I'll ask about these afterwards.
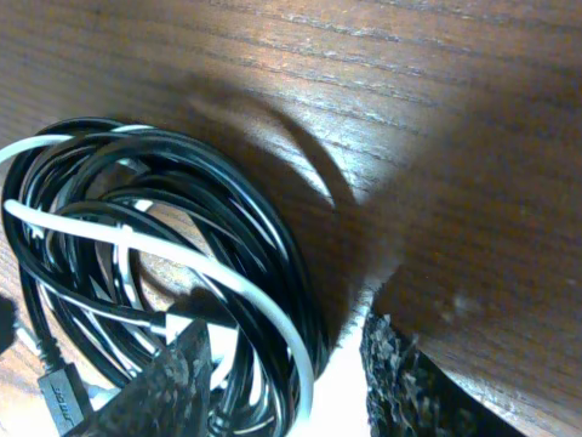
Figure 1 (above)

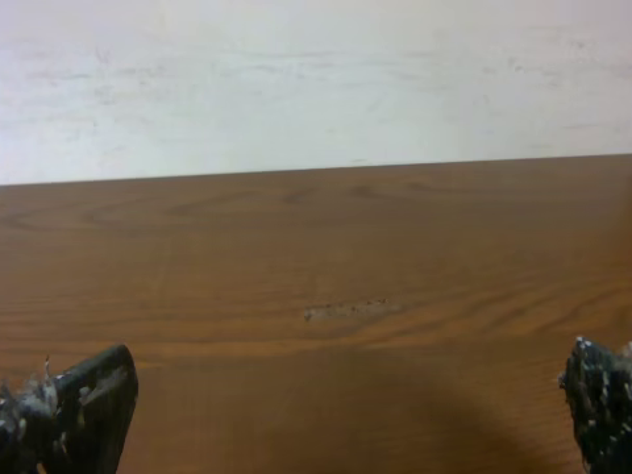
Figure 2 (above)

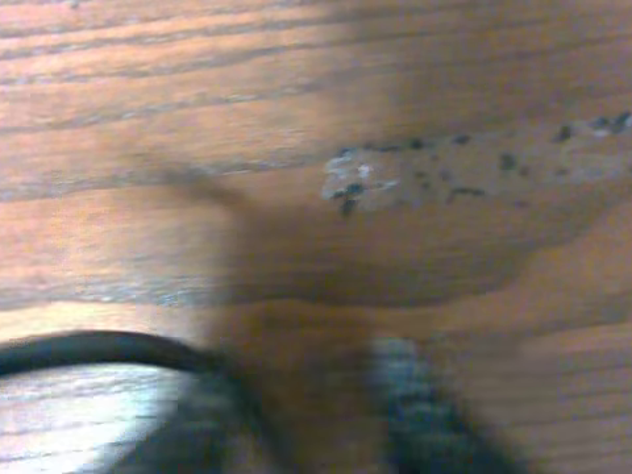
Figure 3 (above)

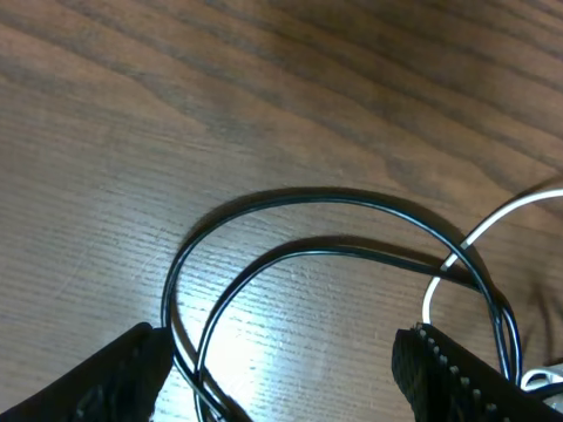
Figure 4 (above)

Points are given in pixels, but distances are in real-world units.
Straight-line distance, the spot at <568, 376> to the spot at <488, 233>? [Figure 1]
~3.3 cm
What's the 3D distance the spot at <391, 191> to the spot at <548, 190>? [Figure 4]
It's about 7.4 cm.
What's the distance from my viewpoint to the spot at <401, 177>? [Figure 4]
Somewhere near 16.9 cm.
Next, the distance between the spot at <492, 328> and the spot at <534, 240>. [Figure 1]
Somewhere around 2.1 cm.
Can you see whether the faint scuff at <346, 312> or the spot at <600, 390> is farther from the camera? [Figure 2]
It would be the faint scuff at <346, 312>.
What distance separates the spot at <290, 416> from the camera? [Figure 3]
9.7 cm or so.
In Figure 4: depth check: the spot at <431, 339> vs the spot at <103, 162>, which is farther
My answer is the spot at <103, 162>.
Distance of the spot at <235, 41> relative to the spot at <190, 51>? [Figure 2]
I get 5.6 cm.
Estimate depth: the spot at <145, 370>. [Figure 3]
I'd say 9.7 cm.
